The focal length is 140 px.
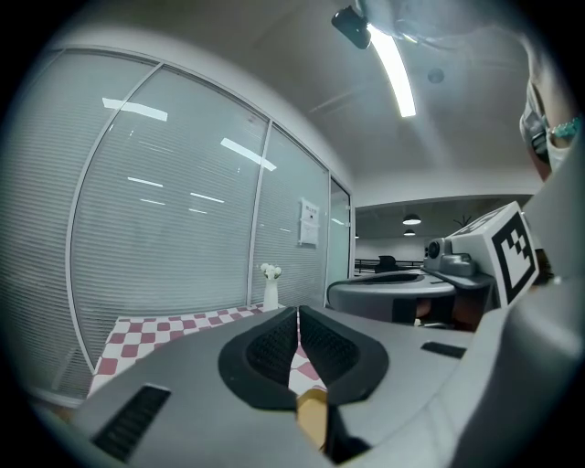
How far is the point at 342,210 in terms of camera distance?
2.268 meters

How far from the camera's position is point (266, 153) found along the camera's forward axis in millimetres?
1074

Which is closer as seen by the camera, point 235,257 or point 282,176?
point 235,257

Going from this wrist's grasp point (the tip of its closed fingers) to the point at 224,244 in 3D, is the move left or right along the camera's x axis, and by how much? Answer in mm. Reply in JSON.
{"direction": "left", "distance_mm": 451}

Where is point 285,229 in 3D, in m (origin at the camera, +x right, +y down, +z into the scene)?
(-0.078, -0.049, 1.221)

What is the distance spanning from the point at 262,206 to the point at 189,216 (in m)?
0.525

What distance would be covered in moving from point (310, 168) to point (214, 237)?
1.321m

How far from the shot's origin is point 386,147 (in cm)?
223.3

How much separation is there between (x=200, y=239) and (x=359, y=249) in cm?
433.7

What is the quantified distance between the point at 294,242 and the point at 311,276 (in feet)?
1.539

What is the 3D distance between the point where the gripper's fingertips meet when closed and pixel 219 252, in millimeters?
829

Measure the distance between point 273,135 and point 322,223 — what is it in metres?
1.113

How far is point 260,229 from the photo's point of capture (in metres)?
1.024

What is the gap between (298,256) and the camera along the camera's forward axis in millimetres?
1340

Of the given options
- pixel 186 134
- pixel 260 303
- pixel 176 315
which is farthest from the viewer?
pixel 260 303

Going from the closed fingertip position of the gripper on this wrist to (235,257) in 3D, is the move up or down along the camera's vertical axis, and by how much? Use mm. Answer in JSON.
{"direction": "down", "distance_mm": 92}

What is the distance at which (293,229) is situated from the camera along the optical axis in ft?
4.268

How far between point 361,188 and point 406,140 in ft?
4.476

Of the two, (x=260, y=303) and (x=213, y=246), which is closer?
(x=213, y=246)

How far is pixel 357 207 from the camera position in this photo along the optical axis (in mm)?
2605

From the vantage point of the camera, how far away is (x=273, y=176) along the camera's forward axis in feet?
3.701

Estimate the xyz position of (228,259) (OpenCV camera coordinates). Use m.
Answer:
(-0.426, 0.153, 0.829)

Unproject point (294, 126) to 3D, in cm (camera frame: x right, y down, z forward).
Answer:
(0.5, -126.9, 135.6)

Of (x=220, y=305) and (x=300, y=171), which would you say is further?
(x=300, y=171)

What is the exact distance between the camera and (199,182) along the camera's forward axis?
700 mm

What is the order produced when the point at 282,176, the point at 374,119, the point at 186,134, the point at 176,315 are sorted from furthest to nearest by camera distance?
the point at 374,119
the point at 282,176
the point at 186,134
the point at 176,315

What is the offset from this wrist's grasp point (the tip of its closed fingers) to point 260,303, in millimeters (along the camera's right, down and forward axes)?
(-257, 453, 843)
